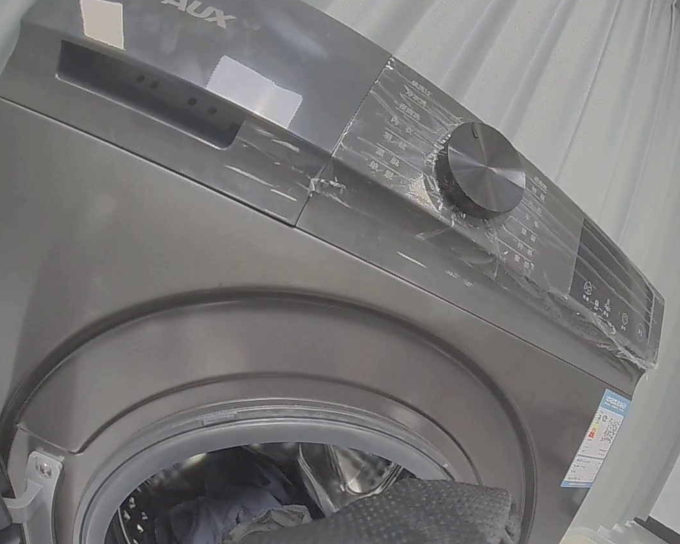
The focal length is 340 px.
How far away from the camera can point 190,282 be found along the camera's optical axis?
0.173 m

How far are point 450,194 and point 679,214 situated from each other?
1654mm

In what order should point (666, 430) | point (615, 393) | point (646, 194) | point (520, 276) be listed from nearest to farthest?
point (520, 276), point (615, 393), point (646, 194), point (666, 430)

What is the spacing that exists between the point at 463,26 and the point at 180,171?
94.4cm

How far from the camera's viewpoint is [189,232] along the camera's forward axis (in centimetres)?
17.2

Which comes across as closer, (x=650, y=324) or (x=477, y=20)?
(x=650, y=324)

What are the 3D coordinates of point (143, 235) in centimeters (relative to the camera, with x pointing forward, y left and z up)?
(16.8, 10.0, 2.0)

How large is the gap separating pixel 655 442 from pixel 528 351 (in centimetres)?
189.1

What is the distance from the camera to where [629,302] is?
23.5 centimetres

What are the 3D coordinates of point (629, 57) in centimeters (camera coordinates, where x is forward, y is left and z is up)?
(90.9, -105.8, 93.9)

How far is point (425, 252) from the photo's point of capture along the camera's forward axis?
7.57 inches

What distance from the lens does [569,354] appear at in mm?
221

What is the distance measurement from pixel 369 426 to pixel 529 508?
0.201 metres

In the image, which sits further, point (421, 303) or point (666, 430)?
point (666, 430)

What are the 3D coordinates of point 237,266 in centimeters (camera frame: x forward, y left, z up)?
(17.7, 5.2, 0.3)

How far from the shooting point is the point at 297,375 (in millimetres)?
195

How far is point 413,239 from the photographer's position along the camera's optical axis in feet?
0.626

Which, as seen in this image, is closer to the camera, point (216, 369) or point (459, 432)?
point (216, 369)

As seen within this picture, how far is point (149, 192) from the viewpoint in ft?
0.547

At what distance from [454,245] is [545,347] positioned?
0.373 feet

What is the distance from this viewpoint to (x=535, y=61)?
32.14 inches

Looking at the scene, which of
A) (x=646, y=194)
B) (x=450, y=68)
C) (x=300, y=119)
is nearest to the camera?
(x=300, y=119)

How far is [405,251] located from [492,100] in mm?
830
